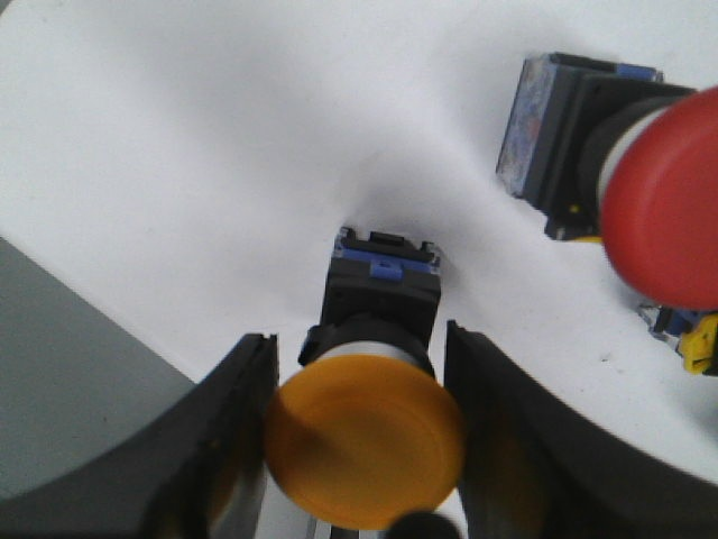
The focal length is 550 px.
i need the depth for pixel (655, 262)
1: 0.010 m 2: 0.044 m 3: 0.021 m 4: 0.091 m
4: 0.091 m

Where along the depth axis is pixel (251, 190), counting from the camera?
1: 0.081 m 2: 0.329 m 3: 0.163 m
3: 0.163 m

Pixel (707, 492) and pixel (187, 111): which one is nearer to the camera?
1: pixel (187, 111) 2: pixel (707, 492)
2: pixel (707, 492)

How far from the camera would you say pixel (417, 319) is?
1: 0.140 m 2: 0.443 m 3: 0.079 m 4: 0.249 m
1: 0.140 m

